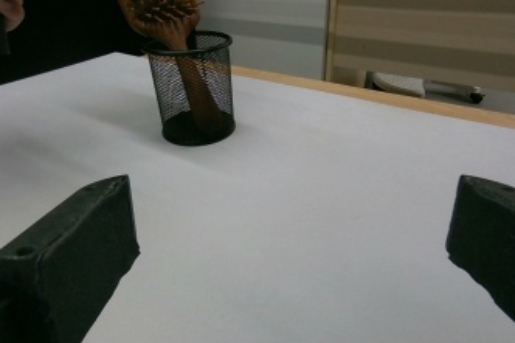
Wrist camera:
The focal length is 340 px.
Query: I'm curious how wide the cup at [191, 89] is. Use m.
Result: ~0.075 m
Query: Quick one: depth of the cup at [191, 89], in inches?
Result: ~12.7 in
